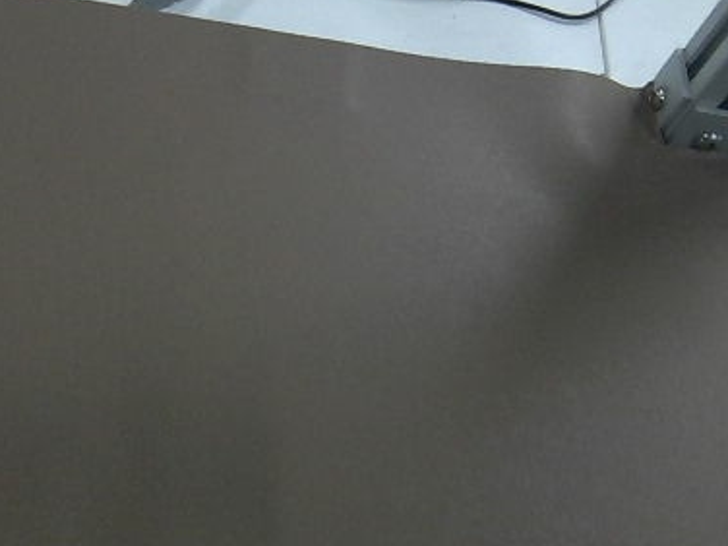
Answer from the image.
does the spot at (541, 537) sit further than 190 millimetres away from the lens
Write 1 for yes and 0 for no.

1

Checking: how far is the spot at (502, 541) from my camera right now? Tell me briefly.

The spot at (502, 541) sits about 275 millimetres away.

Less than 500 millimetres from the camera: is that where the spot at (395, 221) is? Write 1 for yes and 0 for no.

1

